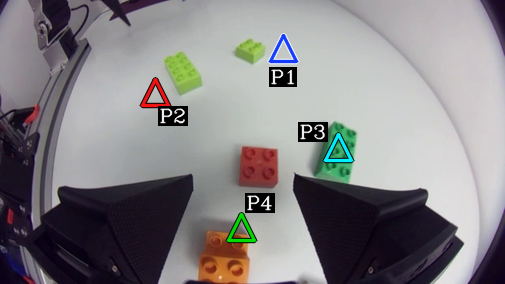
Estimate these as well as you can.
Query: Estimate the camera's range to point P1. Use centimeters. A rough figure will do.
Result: 28 cm
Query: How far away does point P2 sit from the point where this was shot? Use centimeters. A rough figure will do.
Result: 21 cm
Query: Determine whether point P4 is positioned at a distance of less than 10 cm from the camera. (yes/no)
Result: no
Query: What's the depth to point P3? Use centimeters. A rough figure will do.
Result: 16 cm
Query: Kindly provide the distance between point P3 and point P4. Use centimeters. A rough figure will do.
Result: 11 cm
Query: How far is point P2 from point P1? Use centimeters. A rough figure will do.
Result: 21 cm
